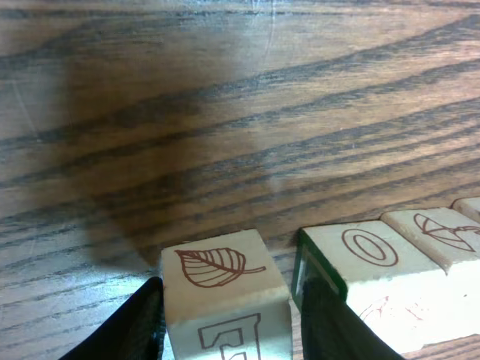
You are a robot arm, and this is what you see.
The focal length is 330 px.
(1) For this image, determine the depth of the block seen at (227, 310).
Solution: The camera is 0.075 m from the block seen at (227, 310).
